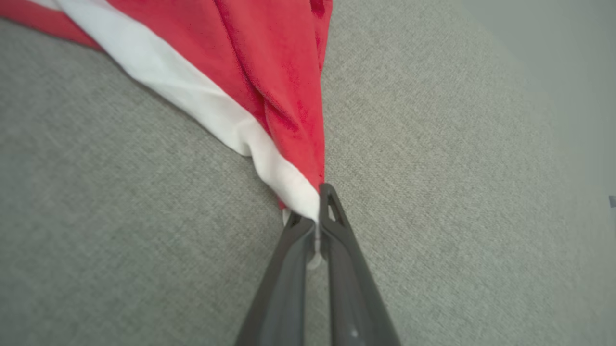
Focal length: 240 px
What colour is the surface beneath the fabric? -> Grey
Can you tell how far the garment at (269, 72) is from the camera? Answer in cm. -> 10.4 centimetres.
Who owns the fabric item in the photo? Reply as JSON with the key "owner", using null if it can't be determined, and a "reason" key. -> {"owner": null, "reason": "The photo doesn't show who the fabric item belongs to."}
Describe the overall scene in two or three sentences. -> A dark two-fingered gripper reaches in from the bottom of the view and is at the tip of a piece of red and white fabric. The fabric extends towards the top left over a plain, finely textured grey surface. A paler, smooth area is visible in the top right corner.
